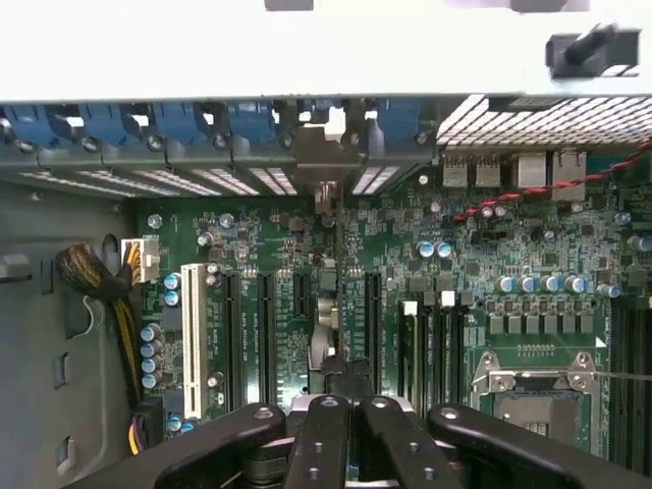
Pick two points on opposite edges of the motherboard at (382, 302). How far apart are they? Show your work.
Real size ≈ 27.7 cm
Endpoints: (142, 291), (617, 314)
Apparent size = √((617 − 142)² + (314 − 291)²) = 476 px
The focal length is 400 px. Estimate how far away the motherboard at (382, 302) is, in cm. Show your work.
Depth = focal length × real size / apparent size = 400 × 27.7 / 476 = 23.3 cm
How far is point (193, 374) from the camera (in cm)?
22.3
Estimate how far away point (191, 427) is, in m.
0.230
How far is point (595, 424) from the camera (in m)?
0.233
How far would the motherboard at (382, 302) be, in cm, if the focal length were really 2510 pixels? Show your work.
Depth = focal length × real size / apparent size = 2510 × 27.7 / 476 = 146.1 cm
